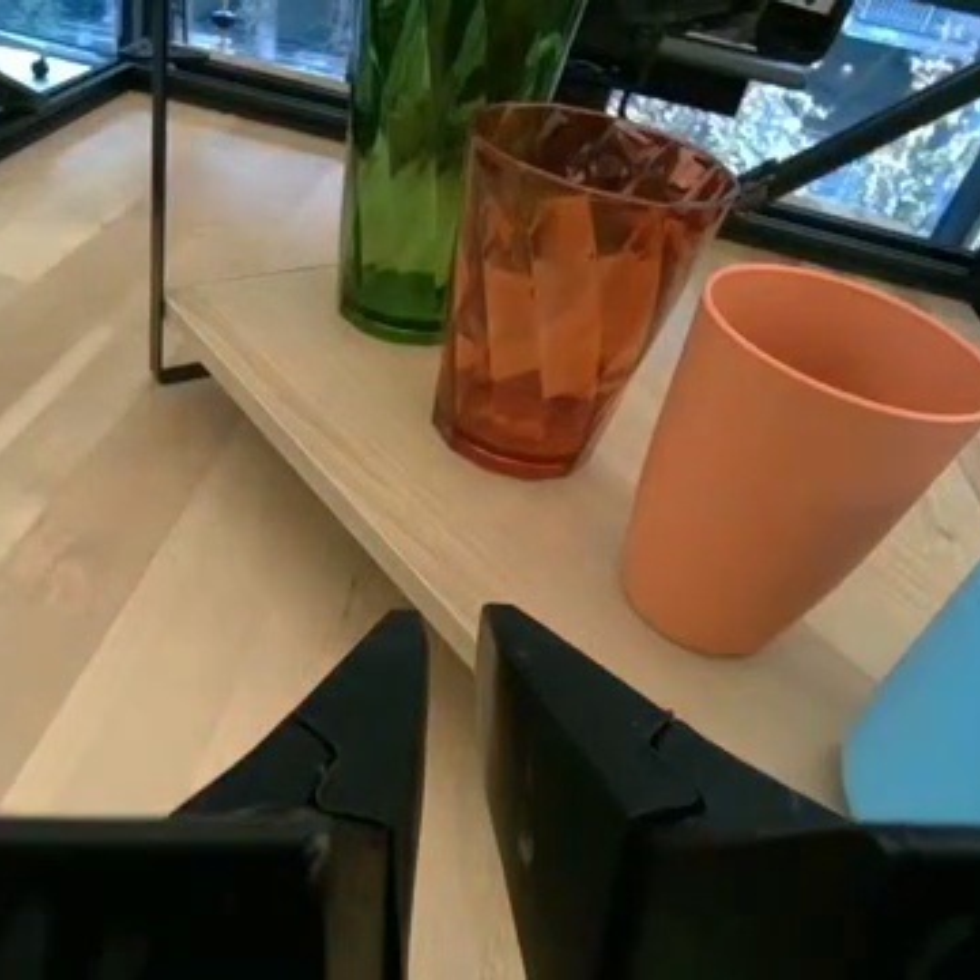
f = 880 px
The orange cup: how long?
(A) 115 mm
(B) 203 mm
Answer: A
What's the distance from my viewpoint to the orange cup?
(A) 205 mm
(B) 55 mm
(C) 85 mm
(D) 132 mm
Answer: A
How far does the camera sit from the green tumbler?
(A) 672 mm
(B) 205 mm
(C) 452 mm
(D) 304 mm
Answer: D
